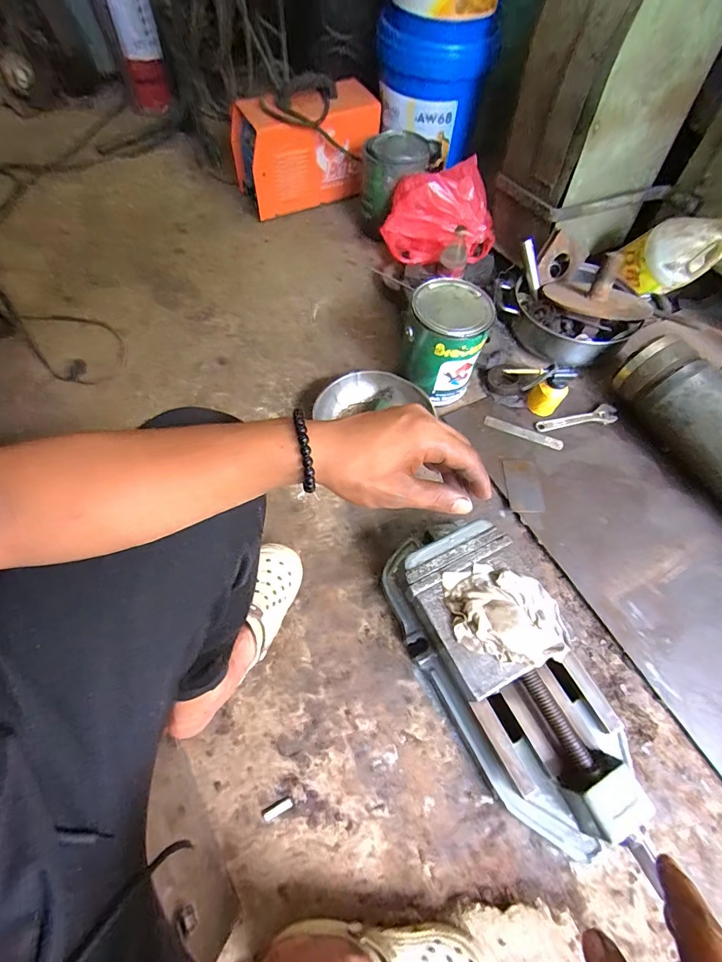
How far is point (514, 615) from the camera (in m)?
0.589
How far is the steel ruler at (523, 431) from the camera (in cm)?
87.5
